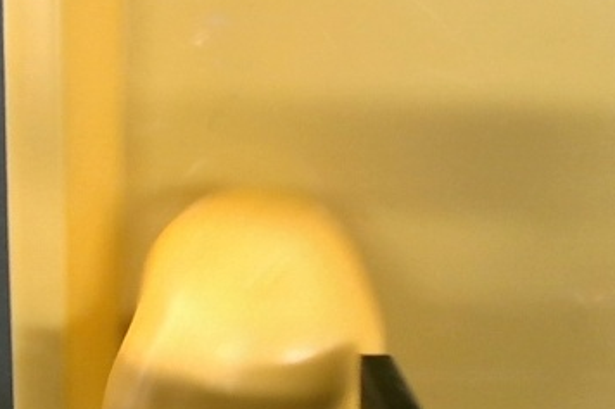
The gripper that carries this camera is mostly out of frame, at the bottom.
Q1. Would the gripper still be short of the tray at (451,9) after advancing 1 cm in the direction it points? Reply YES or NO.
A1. YES

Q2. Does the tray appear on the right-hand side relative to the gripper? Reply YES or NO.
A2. YES

